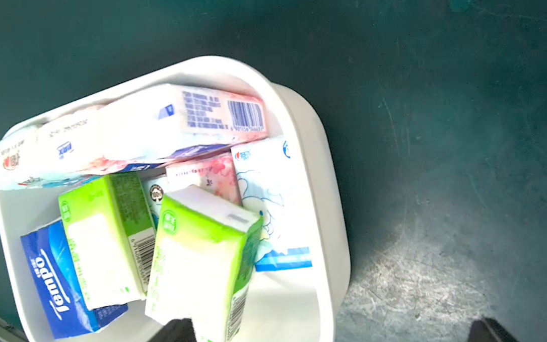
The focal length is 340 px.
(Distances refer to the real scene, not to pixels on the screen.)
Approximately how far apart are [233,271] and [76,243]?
11.9cm

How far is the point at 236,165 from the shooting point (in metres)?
0.23

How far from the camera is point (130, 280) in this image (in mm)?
237

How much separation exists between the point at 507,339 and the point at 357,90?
0.486 feet

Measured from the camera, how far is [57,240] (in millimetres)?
258

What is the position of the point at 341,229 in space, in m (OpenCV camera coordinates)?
(0.042, 0.032, 0.200)

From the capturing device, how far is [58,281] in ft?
0.85

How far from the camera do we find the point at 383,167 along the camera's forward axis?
198mm

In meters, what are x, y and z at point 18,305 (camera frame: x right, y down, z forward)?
(-0.169, 0.084, 0.259)

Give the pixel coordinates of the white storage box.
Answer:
(326, 220)

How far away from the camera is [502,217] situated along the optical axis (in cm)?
17.1

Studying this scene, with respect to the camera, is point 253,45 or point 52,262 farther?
point 52,262

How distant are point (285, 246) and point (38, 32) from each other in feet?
0.97

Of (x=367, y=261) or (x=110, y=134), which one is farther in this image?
(x=367, y=261)

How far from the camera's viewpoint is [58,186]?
265mm

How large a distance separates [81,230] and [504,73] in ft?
0.90

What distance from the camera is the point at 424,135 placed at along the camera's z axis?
0.18 metres

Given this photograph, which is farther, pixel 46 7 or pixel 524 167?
pixel 46 7
